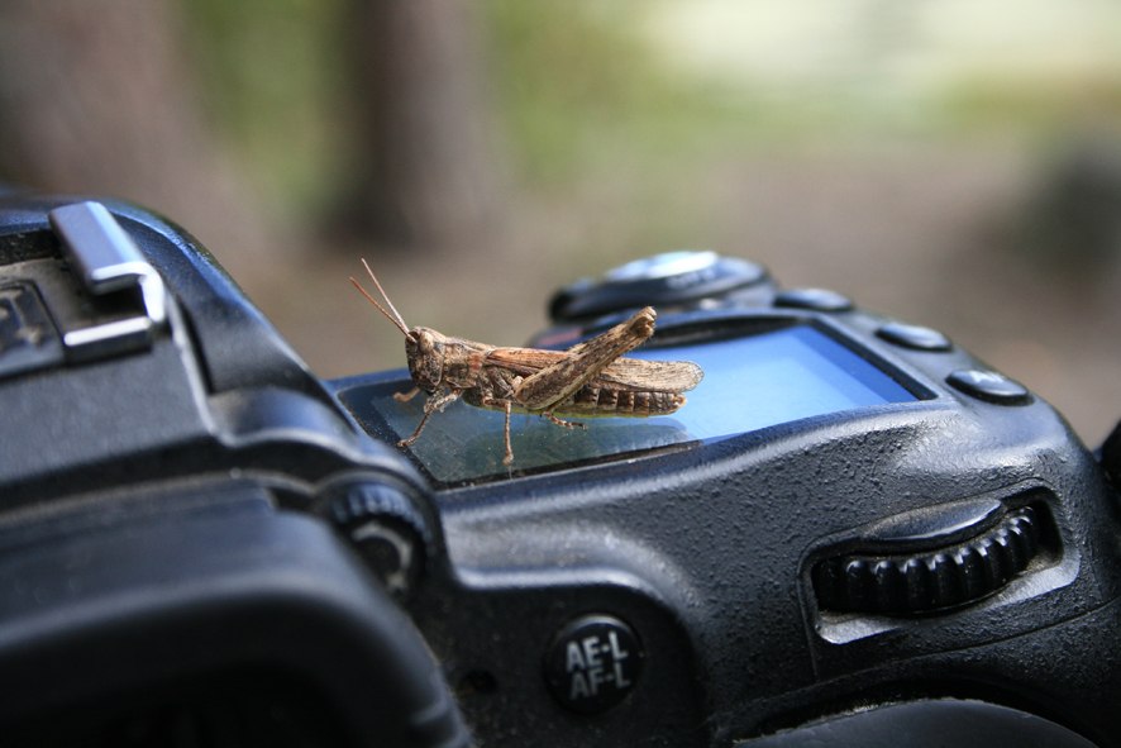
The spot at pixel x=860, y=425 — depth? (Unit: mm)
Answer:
84 millimeters
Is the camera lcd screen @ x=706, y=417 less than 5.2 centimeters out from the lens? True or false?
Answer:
False
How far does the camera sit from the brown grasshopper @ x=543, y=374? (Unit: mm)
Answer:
103 millimeters
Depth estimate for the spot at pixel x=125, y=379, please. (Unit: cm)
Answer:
7.1 centimeters
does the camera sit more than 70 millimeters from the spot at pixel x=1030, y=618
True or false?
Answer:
True
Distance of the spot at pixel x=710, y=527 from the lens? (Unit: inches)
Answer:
3.2 inches
